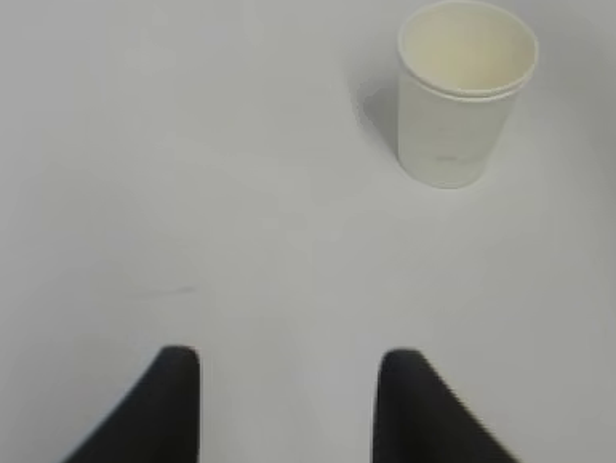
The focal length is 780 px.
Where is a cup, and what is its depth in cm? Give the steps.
Location: (468, 53)
Endpoints: (465, 185), (468, 1)
Span in pixels = sqrt((468 - 465)^2 + (185 - 1)^2) = 184 px
Real span: about 10.2 cm
Distance from the camera = focal length * real span / span in pixels = 780 * 10.2 / 184 = 43.2 cm
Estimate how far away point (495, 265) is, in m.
0.416
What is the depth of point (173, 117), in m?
0.489
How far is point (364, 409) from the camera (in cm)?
36.6
